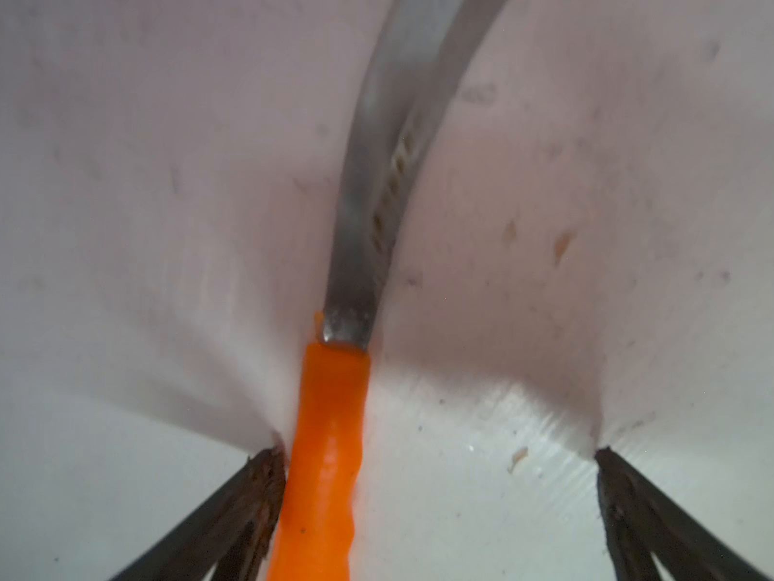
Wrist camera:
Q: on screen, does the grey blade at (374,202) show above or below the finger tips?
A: Above
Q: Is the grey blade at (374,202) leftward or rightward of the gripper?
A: Left
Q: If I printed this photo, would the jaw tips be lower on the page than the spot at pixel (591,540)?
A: No
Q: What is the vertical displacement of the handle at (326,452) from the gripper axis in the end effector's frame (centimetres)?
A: 1.2cm up
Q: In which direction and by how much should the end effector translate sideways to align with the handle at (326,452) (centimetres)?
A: 2.8cm to the left
